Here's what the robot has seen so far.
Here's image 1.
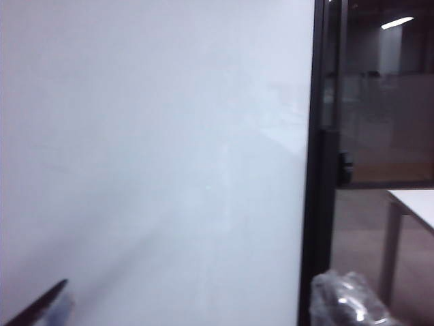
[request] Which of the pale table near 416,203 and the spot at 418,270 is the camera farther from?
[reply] The spot at 418,270
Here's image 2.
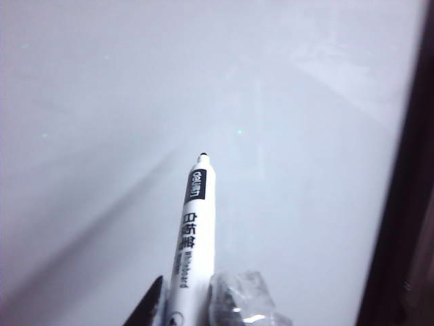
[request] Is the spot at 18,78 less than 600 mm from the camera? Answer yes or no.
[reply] Yes
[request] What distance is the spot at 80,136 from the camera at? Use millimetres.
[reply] About 314 mm
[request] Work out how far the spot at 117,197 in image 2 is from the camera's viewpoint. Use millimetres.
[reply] About 343 mm
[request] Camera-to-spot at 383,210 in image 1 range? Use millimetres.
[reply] About 2782 mm
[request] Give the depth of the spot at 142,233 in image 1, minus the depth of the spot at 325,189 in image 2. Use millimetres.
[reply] 113 mm
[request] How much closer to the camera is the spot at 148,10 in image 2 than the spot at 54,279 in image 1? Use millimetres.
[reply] 189 mm
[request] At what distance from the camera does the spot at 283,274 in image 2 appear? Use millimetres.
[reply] About 376 mm
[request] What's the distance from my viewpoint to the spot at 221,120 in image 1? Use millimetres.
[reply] About 396 mm
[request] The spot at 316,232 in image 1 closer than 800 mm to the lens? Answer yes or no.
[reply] Yes
